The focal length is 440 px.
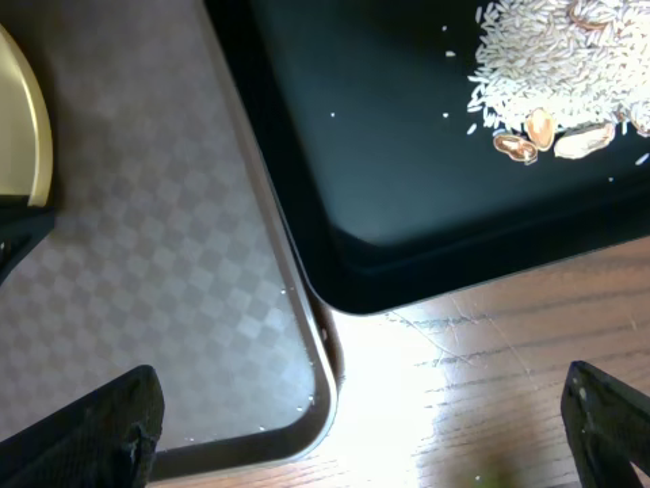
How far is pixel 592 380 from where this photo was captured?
0.269 ft

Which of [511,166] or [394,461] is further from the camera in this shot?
[394,461]

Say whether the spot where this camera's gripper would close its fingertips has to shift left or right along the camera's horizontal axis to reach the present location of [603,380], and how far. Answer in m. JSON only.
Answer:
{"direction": "right", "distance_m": 0.048}

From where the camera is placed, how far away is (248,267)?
25.2 centimetres

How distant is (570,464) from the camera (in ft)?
0.808

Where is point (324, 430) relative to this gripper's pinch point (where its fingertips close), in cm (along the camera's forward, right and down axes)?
(15.4, -0.6, 7.1)

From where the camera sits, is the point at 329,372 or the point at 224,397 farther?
the point at 224,397

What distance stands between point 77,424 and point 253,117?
0.526 ft

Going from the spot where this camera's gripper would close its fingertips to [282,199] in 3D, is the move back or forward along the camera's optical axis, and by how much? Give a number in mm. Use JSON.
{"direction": "forward", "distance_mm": 109}

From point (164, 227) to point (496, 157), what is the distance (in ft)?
0.604

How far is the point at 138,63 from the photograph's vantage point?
9.28 inches

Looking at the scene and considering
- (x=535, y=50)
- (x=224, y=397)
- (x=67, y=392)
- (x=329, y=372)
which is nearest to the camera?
(x=535, y=50)

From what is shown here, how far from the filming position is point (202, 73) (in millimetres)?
231

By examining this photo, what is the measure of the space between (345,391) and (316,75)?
17.7 cm

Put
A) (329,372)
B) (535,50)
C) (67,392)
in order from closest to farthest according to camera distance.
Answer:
(535,50), (329,372), (67,392)

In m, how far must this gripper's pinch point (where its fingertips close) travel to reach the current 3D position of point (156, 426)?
0.049

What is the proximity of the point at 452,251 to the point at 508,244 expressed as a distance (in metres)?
0.028

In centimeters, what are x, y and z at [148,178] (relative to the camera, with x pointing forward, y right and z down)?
(25.0, -9.8, -3.7)

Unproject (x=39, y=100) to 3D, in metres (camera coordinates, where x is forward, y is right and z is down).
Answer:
(0.247, -0.155, -0.078)

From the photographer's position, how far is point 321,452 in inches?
10.77

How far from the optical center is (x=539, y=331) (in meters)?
0.232

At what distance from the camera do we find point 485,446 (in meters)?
0.253

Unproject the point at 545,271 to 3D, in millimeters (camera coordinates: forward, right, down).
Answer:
(224, 116, 15)

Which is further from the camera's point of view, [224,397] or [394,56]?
[224,397]

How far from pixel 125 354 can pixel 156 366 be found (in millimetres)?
21

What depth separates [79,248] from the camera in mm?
269

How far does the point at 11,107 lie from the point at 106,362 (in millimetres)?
158
